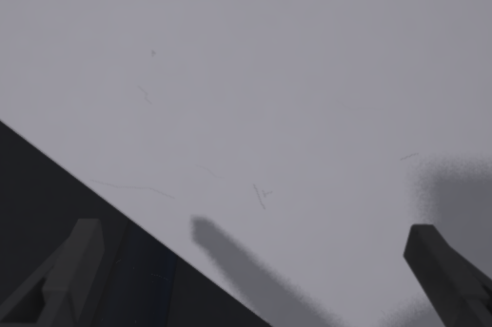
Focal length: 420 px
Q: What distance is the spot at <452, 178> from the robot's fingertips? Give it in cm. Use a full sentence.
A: Measured from the fingertips, the spot at <452, 178> is 7.9cm away.
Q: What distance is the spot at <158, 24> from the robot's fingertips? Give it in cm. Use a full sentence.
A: Measured from the fingertips, the spot at <158, 24> is 6.7cm away.
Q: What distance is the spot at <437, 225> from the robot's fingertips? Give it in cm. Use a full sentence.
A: Measured from the fingertips, the spot at <437, 225> is 8.1cm away.
